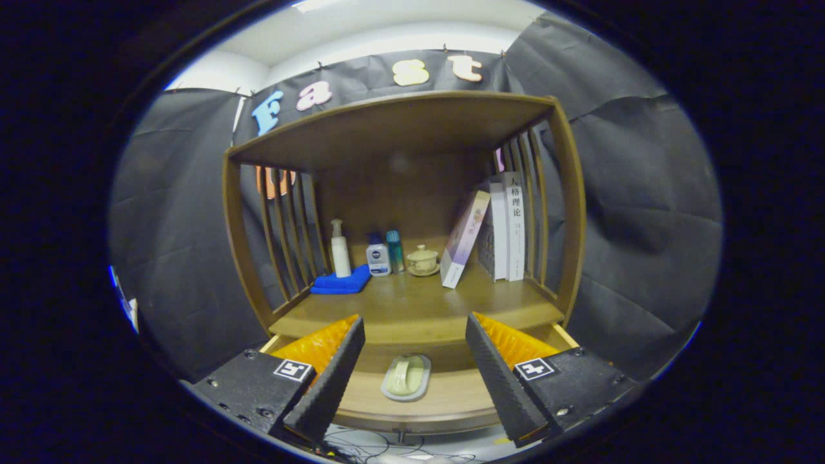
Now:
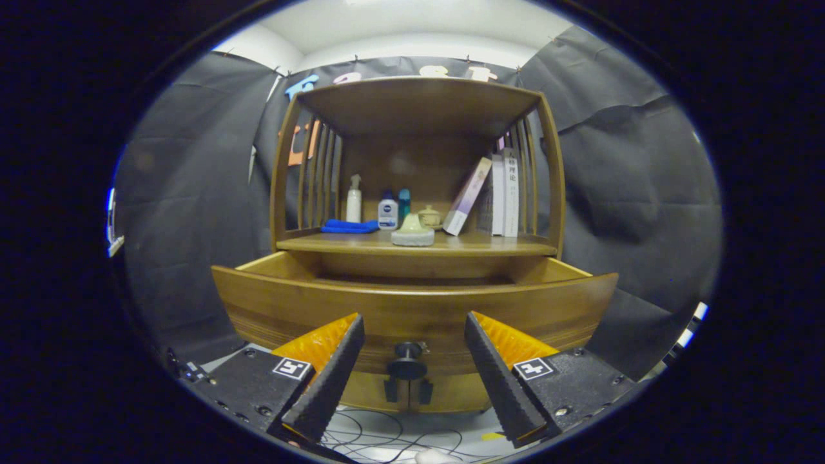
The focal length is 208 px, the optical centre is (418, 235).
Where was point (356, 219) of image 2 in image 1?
[345, 271]
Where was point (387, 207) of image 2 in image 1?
[375, 253]
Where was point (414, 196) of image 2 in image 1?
[404, 235]
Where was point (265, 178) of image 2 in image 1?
[251, 211]
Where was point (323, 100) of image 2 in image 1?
[264, 149]
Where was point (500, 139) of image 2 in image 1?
[498, 152]
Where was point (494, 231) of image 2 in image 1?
[496, 275]
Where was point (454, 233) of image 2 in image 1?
[451, 286]
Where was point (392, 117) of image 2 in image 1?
[358, 147]
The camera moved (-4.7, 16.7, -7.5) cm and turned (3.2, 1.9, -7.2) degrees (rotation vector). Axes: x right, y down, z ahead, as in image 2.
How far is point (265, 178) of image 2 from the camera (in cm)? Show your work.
Same point in image 1: (251, 211)
Lens distortion: too large to triangulate
Estimated depth ≈ 95.1 cm
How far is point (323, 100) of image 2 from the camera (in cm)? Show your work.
Same point in image 1: (264, 149)
Lens distortion: too large to triangulate
Estimated depth ≈ 35.3 cm
